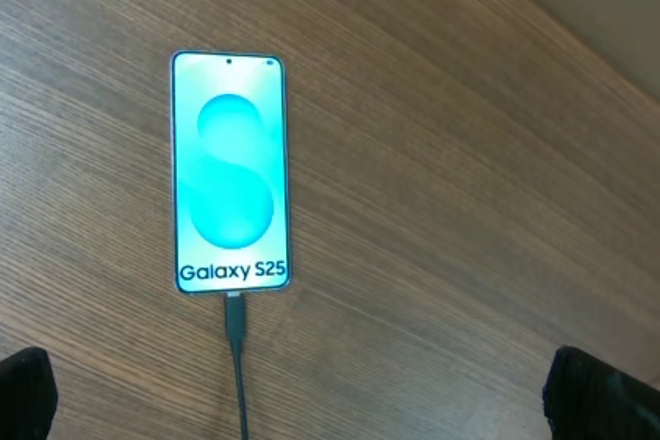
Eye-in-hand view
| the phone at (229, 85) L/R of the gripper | left |
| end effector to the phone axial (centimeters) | 24.7 |
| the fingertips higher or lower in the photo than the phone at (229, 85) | lower |
